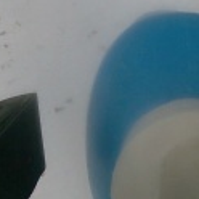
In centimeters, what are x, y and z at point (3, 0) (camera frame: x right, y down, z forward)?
(-6.4, -6.8, 24.9)

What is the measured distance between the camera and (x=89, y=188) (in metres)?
0.273

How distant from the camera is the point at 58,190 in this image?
0.905 ft

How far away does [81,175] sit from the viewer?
0.891 ft

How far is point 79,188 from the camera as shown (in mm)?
274

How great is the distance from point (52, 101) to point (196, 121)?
0.679ft

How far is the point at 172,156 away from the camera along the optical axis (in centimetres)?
5.7

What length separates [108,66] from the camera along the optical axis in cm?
24.9

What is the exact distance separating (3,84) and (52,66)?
0.037 metres

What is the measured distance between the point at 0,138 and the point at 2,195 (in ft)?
0.041

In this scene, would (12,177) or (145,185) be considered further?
(12,177)

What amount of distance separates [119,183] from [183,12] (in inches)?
7.58

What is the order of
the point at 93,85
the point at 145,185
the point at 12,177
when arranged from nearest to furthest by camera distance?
the point at 145,185 < the point at 12,177 < the point at 93,85

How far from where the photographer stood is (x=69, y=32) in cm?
24.9

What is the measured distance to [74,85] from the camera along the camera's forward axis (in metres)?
0.256

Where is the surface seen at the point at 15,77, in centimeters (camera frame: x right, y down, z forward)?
(-5.9, -1.6, 26.0)
